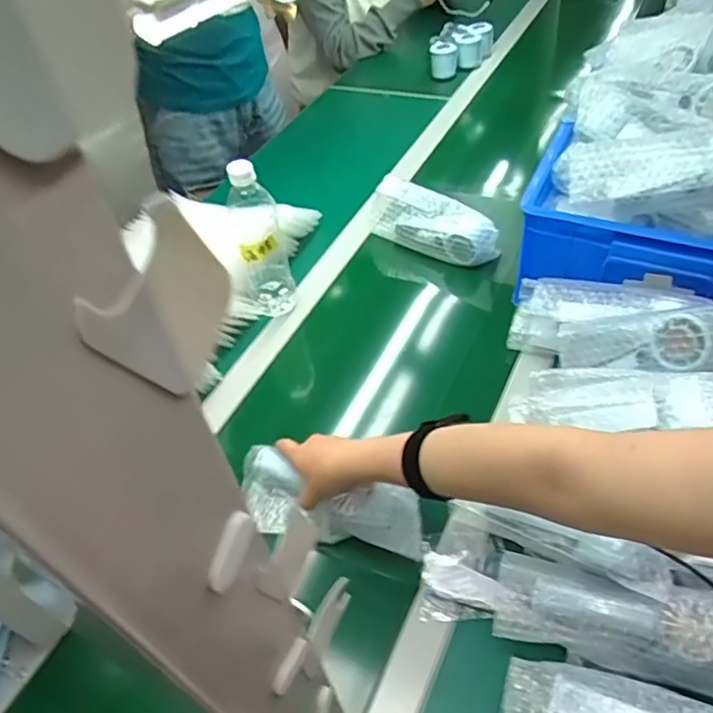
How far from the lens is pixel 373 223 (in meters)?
0.970

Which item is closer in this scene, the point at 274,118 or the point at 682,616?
the point at 682,616

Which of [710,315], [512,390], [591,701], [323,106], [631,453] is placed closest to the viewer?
[631,453]

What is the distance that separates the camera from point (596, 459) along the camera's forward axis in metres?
0.363

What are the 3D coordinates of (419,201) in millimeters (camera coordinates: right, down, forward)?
(97, -234, 924)

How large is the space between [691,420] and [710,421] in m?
0.014

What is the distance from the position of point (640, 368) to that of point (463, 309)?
0.378m

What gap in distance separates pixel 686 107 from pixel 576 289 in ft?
0.777

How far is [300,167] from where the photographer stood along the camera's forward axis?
55.32 inches

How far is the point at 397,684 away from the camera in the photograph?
1.751ft

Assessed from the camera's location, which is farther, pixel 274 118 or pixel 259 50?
pixel 274 118

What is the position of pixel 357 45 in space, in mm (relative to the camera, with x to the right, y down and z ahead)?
(5, -730, 1450)

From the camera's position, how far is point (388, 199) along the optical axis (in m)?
0.937

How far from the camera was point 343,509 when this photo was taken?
1.958 feet

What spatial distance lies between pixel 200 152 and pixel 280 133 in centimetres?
19.7

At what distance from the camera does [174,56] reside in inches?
43.26

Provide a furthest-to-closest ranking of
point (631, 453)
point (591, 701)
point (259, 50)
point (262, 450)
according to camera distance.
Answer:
point (259, 50), point (262, 450), point (591, 701), point (631, 453)

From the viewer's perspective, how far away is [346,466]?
558mm

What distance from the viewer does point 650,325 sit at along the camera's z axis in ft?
1.950

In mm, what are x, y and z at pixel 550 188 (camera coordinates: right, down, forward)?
(247, -213, 768)

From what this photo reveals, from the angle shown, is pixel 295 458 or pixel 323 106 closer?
pixel 295 458

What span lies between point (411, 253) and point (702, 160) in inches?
17.02

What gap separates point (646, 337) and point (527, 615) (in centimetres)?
29.7
